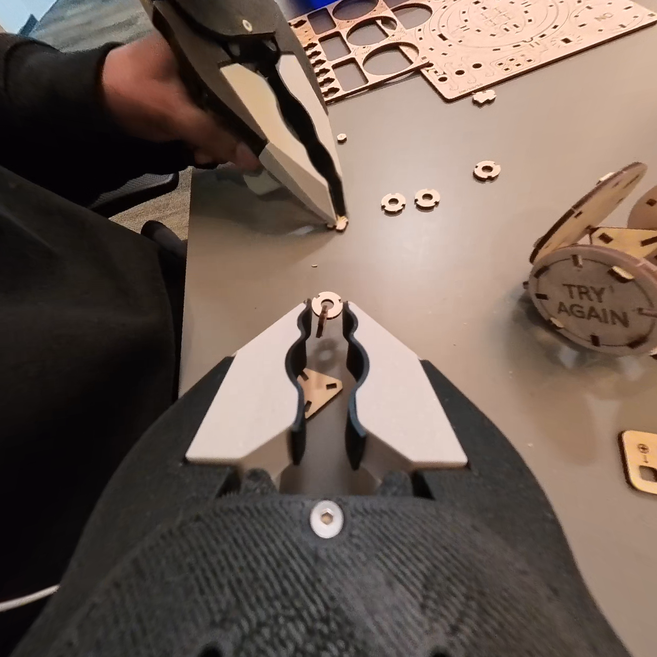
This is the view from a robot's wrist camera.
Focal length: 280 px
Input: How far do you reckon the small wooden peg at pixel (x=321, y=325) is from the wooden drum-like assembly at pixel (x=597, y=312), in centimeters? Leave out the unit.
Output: 12
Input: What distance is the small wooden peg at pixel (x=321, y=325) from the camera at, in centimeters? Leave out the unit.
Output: 15
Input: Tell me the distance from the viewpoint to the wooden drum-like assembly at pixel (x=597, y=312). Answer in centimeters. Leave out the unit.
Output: 12
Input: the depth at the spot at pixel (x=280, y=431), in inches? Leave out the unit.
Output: 3
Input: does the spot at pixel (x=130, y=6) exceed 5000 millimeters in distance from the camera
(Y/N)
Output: N.
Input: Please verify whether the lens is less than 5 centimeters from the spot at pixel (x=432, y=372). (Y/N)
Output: N.
